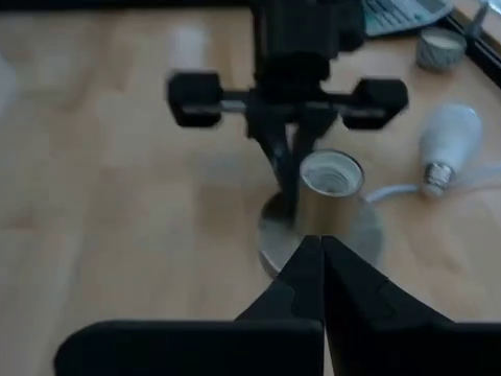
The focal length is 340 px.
- the bulb real width (inches): 1.8
- the bulb length (inches): 2.9
- nearer the camera, the calculator or the bulb: bulb
